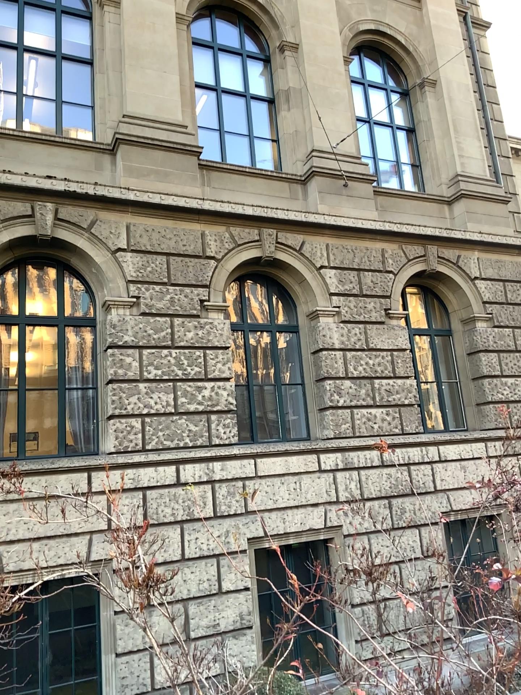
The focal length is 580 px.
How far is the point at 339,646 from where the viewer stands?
1876 millimetres

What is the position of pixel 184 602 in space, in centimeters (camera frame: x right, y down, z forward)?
(-26, 90, 198)

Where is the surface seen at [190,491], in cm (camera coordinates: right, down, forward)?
(-25, 55, 208)

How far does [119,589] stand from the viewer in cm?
165

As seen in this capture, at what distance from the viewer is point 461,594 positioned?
2.40 metres

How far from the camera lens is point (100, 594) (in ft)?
6.23

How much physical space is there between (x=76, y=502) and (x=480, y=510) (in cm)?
198

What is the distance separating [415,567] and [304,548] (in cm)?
61

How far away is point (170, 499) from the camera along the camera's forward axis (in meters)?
2.03

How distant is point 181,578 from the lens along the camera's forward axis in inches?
78.4

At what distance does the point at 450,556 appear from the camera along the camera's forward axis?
261 centimetres

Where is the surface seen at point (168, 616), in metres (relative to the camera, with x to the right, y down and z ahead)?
(-0.31, 0.93, 1.94)

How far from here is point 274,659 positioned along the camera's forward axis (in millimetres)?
1956

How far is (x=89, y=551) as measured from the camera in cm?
193
